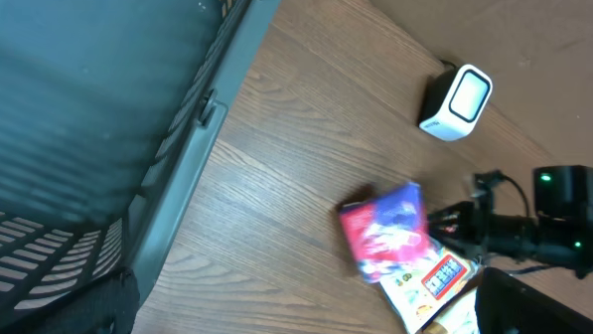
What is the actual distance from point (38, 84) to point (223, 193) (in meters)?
0.250

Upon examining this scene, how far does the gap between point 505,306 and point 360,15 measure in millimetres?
614

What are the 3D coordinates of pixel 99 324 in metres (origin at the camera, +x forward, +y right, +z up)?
(0.073, -0.045, -0.036)

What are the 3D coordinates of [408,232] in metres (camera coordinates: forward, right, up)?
(0.475, 0.167, -0.097)

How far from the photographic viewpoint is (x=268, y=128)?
505 mm

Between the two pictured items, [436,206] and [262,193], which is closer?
[262,193]

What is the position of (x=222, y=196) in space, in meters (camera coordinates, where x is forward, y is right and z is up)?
(0.468, -0.106, -0.042)

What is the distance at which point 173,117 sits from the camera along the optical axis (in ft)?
1.378

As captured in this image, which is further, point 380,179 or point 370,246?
point 380,179

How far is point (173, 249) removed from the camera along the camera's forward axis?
0.434 m

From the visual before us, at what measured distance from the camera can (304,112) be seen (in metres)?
0.533

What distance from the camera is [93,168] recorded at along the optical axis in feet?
1.247

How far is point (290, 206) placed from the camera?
50.8 cm

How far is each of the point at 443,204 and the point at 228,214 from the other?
427mm

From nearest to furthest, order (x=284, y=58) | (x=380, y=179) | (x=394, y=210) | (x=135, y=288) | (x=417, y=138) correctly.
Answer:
(x=135, y=288), (x=394, y=210), (x=284, y=58), (x=380, y=179), (x=417, y=138)

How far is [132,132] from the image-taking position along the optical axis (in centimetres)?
40.0

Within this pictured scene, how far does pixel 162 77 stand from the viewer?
16.54 inches

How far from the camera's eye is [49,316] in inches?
2.52

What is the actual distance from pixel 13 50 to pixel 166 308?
35.2 cm

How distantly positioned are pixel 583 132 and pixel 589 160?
128mm

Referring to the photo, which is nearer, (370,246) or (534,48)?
(370,246)

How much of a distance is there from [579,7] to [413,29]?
24.9cm

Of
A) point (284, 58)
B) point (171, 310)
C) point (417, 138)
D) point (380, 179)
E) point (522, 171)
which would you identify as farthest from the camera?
point (522, 171)
